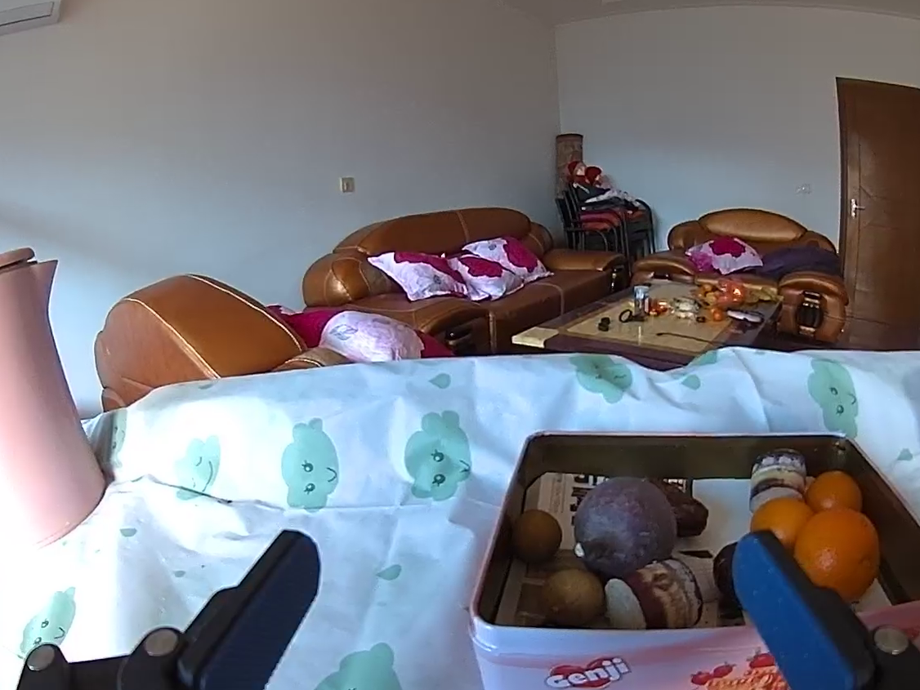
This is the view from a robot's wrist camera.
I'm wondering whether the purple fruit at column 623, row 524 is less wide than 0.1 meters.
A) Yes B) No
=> A) Yes
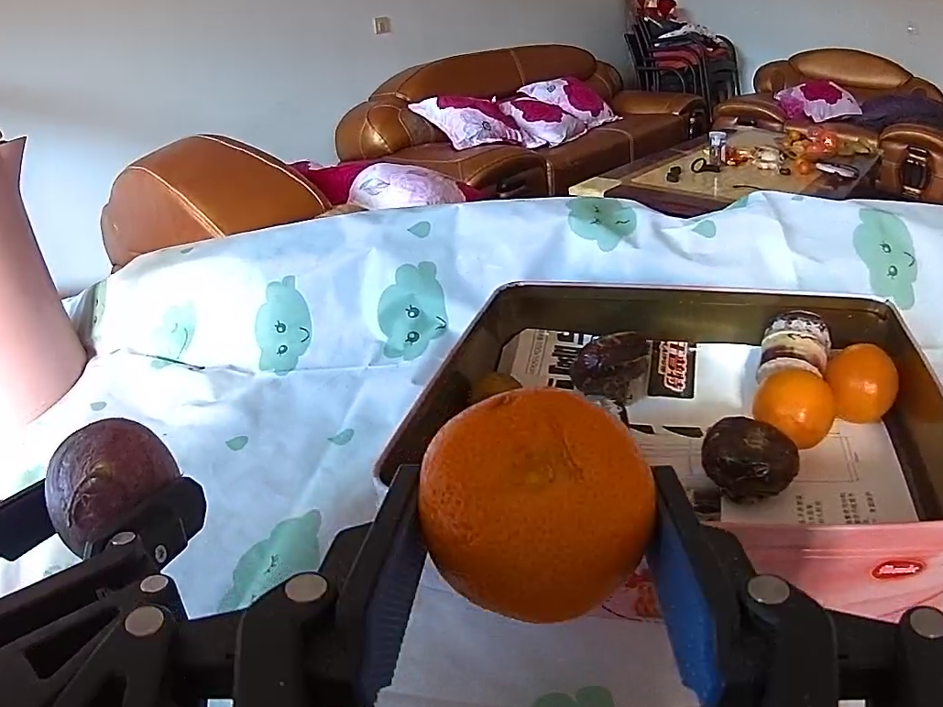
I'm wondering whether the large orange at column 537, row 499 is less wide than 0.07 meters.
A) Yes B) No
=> A) Yes
